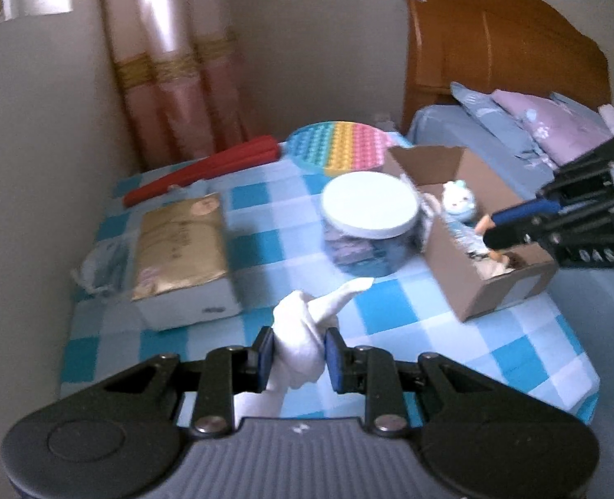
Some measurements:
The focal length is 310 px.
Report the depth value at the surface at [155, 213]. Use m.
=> around 0.307 meters
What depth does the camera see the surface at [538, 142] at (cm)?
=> around 70.3 centimeters
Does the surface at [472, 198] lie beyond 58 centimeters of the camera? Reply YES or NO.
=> NO
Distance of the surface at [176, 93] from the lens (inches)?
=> around 18.5 inches
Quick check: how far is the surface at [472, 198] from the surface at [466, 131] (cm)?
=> around 68.6 centimeters
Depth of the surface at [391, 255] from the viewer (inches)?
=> around 11.5 inches
